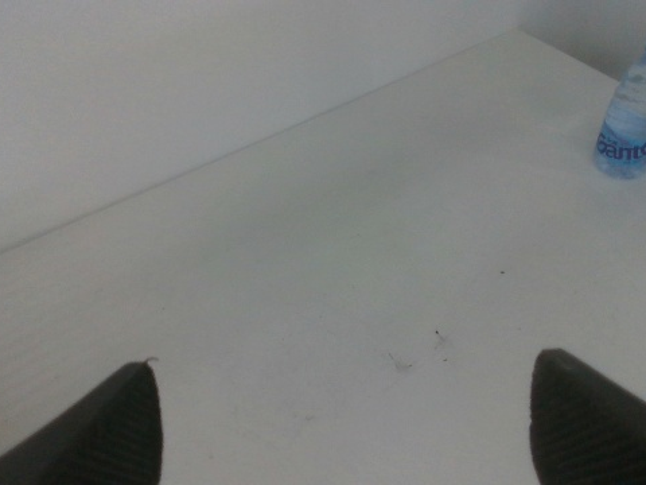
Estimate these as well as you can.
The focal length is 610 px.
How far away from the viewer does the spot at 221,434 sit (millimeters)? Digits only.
516
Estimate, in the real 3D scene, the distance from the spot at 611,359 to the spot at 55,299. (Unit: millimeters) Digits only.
537
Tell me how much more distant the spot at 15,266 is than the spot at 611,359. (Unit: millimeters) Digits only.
148
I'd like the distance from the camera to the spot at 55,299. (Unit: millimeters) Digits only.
634
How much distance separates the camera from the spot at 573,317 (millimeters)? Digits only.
556
